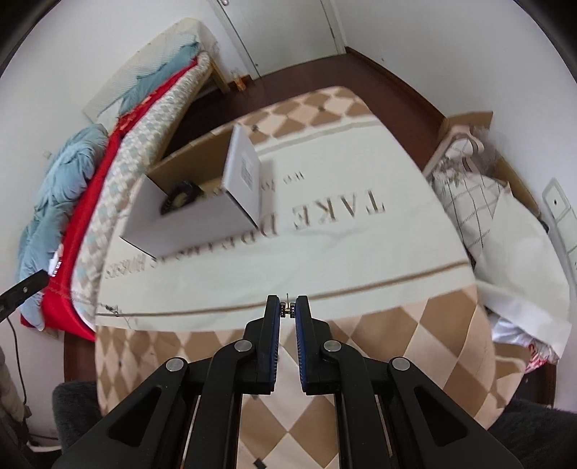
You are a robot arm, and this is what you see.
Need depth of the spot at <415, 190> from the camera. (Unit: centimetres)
Roughly 20.6 cm from the viewpoint.
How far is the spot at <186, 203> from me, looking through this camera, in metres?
0.295 m, roughly.
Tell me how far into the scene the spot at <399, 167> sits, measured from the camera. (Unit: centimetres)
Looks like 22.5 cm.
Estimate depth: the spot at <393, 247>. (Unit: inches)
Close to 7.5 in.
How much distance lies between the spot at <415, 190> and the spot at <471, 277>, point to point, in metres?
The distance is about 0.109 m.
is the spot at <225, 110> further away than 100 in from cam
Nope.
